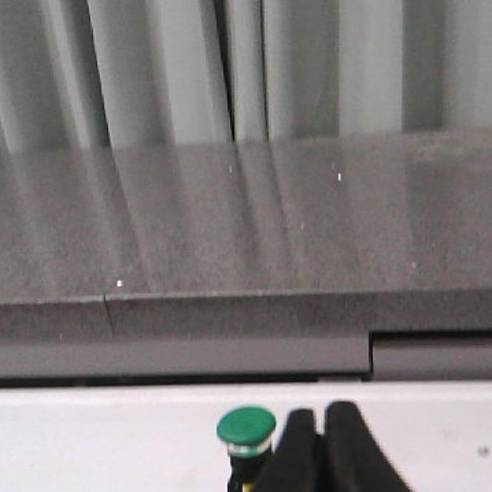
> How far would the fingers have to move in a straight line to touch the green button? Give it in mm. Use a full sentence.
The green button lies roughly 328 millimetres from the fingertips.
